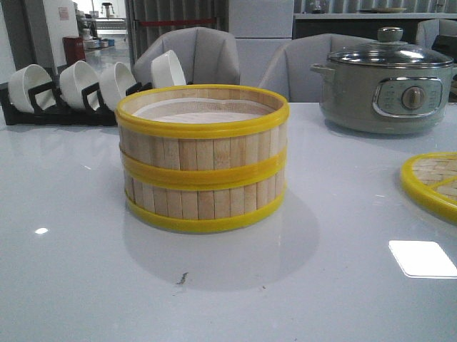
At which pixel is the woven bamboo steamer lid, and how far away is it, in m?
(429, 180), 0.468 m
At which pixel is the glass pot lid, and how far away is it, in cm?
(390, 48), 69.7 cm
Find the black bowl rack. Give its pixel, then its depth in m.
(47, 106), 0.847 m
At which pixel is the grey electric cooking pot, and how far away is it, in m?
(359, 99), 0.665 m
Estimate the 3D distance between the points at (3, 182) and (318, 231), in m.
0.460
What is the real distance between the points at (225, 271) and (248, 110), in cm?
27.0
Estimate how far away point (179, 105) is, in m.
0.547
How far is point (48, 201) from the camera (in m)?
0.478
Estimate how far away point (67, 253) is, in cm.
37.3
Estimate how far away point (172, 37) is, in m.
1.595
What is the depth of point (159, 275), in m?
0.343
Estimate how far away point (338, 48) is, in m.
1.103
